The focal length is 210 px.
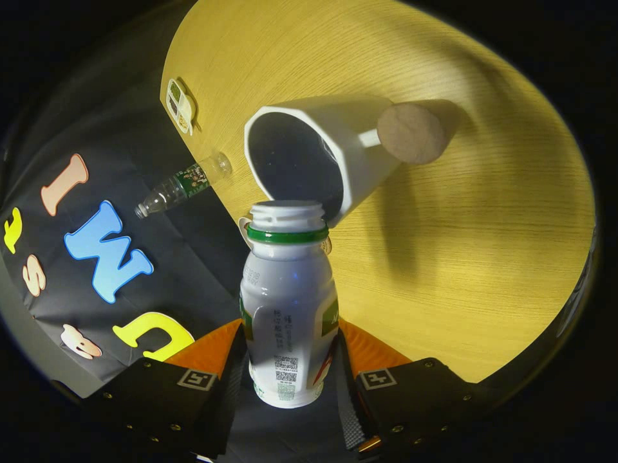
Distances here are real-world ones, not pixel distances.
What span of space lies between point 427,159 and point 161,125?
937mm

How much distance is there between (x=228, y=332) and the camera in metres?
0.11

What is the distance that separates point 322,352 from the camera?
10.4 cm

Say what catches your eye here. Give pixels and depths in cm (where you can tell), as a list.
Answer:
- clear plastic bottle (182, 184)
- cup (318, 152)
- coaster (411, 133): 7.1 cm
- small white tray (181, 104): 32.0 cm
- desk (486, 257)

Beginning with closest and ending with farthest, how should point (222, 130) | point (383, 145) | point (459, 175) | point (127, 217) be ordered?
1. point (383, 145)
2. point (459, 175)
3. point (222, 130)
4. point (127, 217)

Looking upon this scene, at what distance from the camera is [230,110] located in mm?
271

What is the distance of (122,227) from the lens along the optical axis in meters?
0.54

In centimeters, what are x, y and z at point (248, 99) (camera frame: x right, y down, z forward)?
(-8.0, -21.7, 23.3)

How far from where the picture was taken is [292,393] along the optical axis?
0.10 meters

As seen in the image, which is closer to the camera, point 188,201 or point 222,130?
point 222,130

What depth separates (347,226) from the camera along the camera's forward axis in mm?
303

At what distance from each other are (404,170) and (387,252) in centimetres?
14.5

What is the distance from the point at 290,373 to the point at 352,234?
0.793ft

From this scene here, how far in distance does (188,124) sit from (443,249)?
0.56 metres

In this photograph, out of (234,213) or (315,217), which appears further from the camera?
(234,213)

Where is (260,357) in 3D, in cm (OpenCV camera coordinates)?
(-2.7, 8.4, 10.0)

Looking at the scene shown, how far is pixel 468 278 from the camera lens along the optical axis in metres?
0.21

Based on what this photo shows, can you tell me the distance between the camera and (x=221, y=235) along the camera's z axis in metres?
0.71
